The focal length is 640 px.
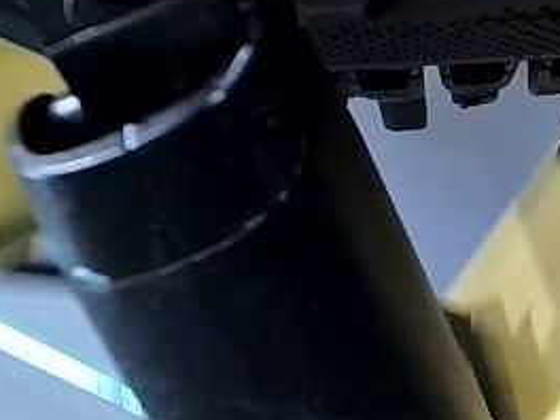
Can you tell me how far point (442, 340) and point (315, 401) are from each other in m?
0.018

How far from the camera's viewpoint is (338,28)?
71 mm

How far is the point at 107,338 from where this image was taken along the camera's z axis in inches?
2.76

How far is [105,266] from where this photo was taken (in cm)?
6.6

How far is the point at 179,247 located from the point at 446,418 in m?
0.038

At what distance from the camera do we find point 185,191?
2.43 inches

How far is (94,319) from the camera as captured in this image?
0.229 ft

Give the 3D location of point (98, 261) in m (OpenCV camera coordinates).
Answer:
(-0.017, 0.005, 0.066)

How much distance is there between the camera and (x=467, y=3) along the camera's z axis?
2.56 inches

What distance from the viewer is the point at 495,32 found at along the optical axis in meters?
0.072

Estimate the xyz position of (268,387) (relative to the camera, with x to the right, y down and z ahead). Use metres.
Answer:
(-0.001, 0.019, 0.068)

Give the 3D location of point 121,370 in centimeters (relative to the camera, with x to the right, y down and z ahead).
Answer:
(-1.6, 1.7, 7.2)

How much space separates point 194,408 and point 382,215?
29mm

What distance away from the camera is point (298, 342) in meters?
0.067

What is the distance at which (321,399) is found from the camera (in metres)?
0.069
